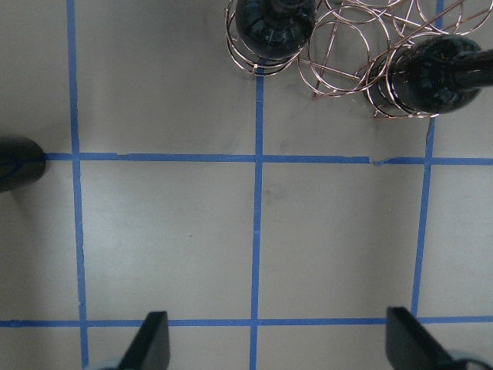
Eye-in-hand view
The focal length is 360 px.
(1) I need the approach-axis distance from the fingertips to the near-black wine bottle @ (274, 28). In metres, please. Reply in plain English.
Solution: Looks like 0.150 m.
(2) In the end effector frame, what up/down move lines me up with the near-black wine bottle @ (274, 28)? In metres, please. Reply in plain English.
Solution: I'd say 0.174 m up.
